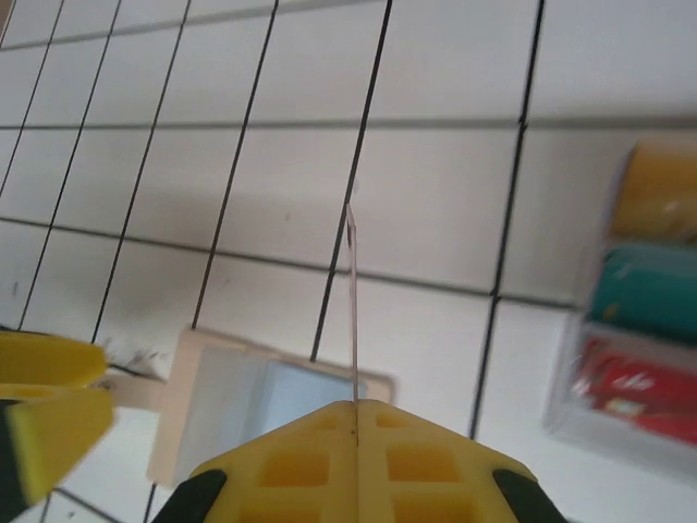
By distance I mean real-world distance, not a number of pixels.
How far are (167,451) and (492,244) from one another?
250 mm

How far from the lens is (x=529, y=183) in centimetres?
23.4

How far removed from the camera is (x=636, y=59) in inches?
8.87

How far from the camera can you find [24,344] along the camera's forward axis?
0.22m

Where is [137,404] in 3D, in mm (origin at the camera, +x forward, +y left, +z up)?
(311, 153, -101)

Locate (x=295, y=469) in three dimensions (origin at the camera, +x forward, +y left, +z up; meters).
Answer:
(0.072, 0.009, -0.034)

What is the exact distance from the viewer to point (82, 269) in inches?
14.47

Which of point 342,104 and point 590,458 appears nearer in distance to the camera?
point 590,458

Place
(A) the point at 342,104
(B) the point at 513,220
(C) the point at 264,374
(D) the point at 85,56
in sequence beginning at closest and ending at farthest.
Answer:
1. (B) the point at 513,220
2. (C) the point at 264,374
3. (A) the point at 342,104
4. (D) the point at 85,56

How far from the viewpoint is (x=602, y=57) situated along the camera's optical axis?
0.762 feet

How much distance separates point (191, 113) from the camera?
35.2 cm

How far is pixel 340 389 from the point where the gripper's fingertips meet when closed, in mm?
158

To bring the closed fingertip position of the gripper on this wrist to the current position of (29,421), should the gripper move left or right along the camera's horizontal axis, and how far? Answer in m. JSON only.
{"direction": "left", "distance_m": 0.104}

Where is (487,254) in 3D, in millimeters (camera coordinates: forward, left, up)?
(236, -76, 6)

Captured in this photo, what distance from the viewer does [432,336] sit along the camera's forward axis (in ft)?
0.78

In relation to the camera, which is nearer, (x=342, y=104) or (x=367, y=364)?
(x=367, y=364)

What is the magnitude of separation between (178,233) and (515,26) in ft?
0.89

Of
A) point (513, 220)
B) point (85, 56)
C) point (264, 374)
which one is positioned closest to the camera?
point (513, 220)

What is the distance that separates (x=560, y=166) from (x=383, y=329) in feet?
0.43

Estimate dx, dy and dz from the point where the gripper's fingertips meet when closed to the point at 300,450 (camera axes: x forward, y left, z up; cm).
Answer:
(-2.3, 1.0, 0.4)

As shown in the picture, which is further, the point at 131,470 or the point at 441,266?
the point at 131,470

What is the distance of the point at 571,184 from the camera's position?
0.741 feet

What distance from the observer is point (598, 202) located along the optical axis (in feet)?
0.72

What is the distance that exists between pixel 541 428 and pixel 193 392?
215 mm

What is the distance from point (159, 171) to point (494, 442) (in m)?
0.32

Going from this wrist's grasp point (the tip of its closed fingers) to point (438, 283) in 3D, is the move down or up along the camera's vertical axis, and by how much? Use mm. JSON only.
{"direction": "up", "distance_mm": 24}
